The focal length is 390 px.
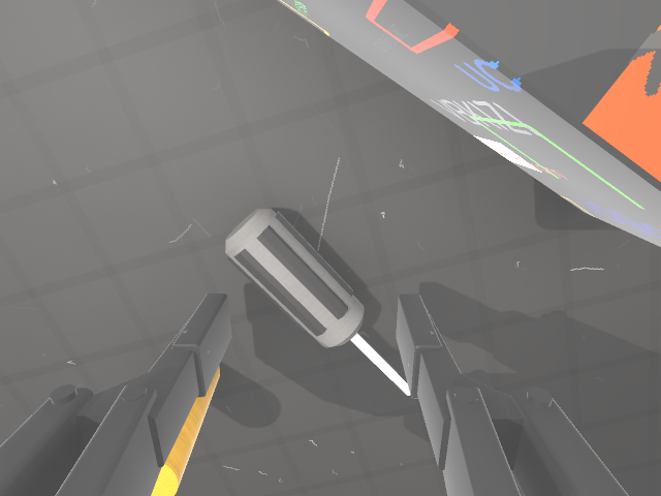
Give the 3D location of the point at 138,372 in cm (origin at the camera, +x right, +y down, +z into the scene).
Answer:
(-7.9, 5.1, 16.2)

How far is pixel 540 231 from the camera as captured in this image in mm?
141

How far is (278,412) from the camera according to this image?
0.170 metres

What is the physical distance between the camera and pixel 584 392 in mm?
169

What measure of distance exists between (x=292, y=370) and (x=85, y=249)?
3.59 inches

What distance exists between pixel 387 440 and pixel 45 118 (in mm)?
181

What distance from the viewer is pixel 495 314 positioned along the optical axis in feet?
0.505

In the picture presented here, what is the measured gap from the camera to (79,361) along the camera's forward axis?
0.159 meters

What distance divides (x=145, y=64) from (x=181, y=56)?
12mm

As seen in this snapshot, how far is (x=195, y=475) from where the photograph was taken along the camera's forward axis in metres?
0.183

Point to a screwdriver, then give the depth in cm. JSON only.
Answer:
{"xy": [301, 283], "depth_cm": 12.4}

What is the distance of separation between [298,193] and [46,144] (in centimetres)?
8.4

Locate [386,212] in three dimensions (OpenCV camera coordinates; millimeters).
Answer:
(20, -13, 138)

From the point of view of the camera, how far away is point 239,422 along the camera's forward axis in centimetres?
17.2

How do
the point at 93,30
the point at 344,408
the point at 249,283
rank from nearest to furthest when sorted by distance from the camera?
the point at 93,30 < the point at 249,283 < the point at 344,408

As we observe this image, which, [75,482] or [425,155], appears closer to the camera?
[75,482]

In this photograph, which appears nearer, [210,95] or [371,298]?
[210,95]

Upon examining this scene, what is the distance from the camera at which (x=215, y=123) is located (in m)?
0.126
